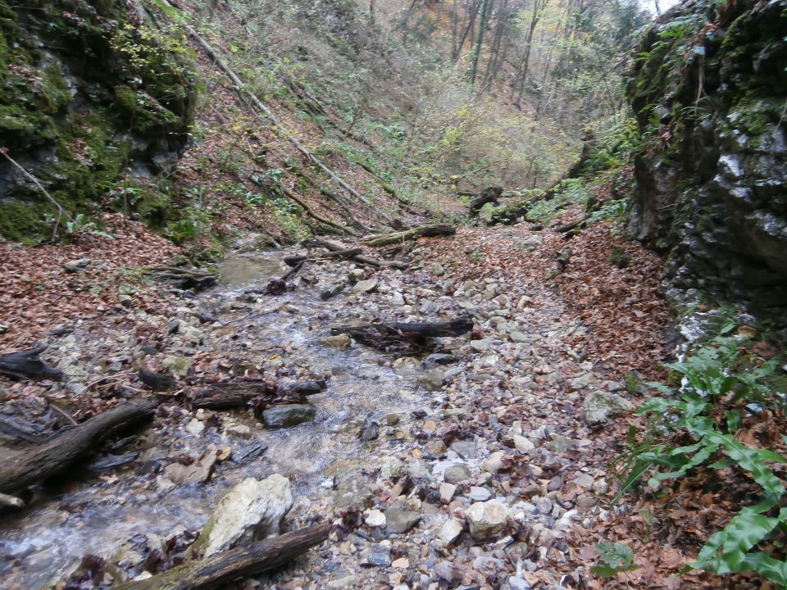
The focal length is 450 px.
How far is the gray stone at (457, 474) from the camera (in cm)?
413.7
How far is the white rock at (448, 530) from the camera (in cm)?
346.7
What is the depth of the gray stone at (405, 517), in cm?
370.1
